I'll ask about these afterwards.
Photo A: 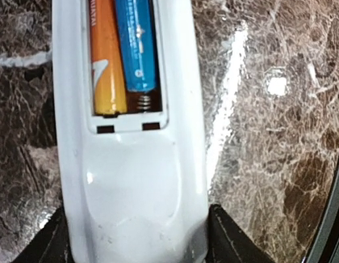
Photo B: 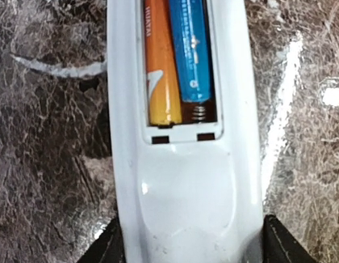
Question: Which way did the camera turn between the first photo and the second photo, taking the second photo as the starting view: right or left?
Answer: Right.

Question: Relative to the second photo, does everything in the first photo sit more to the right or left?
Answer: Left.

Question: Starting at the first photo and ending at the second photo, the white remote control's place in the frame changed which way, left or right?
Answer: Right.

